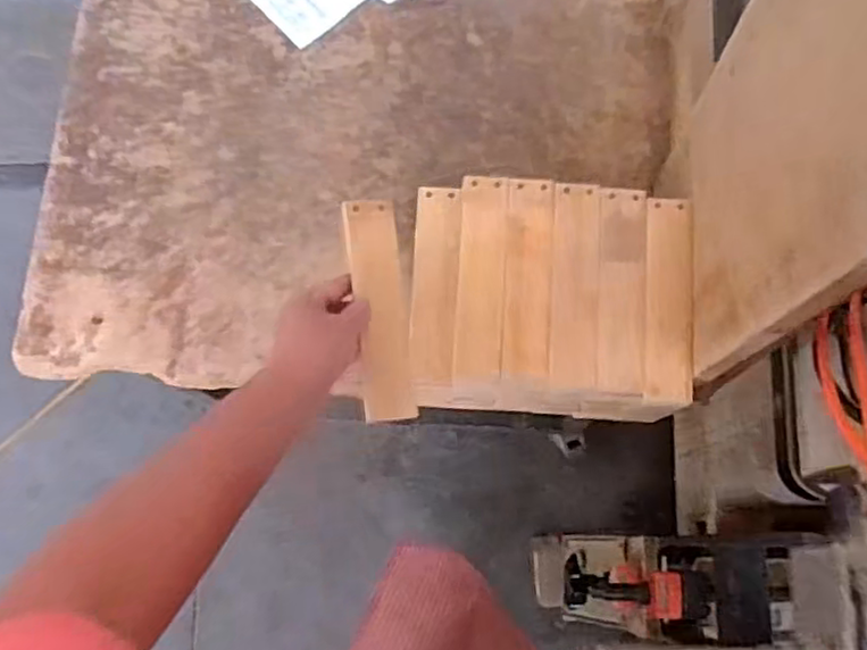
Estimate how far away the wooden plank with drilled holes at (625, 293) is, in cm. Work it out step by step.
Endpoints: (624, 189), (620, 396)
True span ~ 18.1 cm
Apparent span = sqrt((624 - 620)**2 + (396 - 189)**2) = 207 px
Focal length ~ 750 px
Depth = focal length * true span / apparent span = 750 * 18.1 / 207 = 65.6 cm
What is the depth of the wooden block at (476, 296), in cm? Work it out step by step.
Endpoints: (485, 176), (475, 388)
True span ~ 18.7 cm
Apparent span = sqrt((485 - 475)**2 + (388 - 176)**2) = 212 px
Depth = focal length * true span / apparent span = 750 * 18.7 / 212 = 66.2 cm
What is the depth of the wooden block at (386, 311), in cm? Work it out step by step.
Endpoints: (368, 200), (393, 423)
True span ~ 18.2 cm
Apparent span = sqrt((393 - 368)**2 + (423 - 200)**2) = 224 px
Depth = focal length * true span / apparent span = 750 * 18.2 / 224 = 60.9 cm
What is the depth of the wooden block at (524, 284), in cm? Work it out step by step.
Endpoints: (531, 179), (523, 386)
True span ~ 18.2 cm
Apparent span = sqrt((531 - 523)**2 + (386 - 179)**2) = 207 px
Depth = focal length * true span / apparent span = 750 * 18.2 / 207 = 65.9 cm
